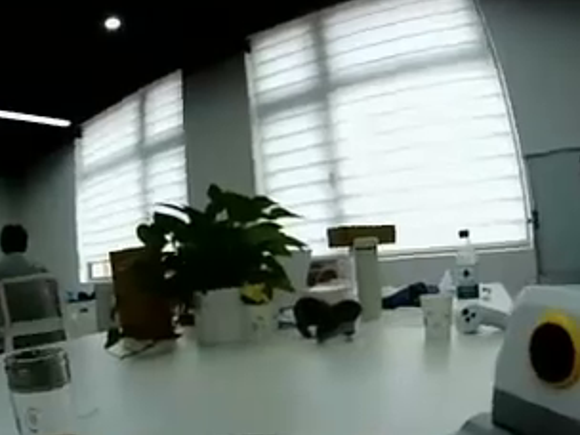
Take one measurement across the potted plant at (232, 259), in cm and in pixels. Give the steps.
Real size ≈ 32.8 cm
Edge pixels: (161, 287), (293, 237)
Size in pixels = √((293 − 161)² + (287 − 237)²) = 141 px
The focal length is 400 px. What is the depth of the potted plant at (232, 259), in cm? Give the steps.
Depth = focal length × real size / size in pixels = 400 × 32.8 / 141 = 93.0 cm
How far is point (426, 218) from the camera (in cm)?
215.2
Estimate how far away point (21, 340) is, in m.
2.22
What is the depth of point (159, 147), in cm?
328.1
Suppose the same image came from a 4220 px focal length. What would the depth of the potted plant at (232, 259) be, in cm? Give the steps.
Depth = focal length × real size / size in pixels = 4220 × 32.8 / 141 = 981.7 cm
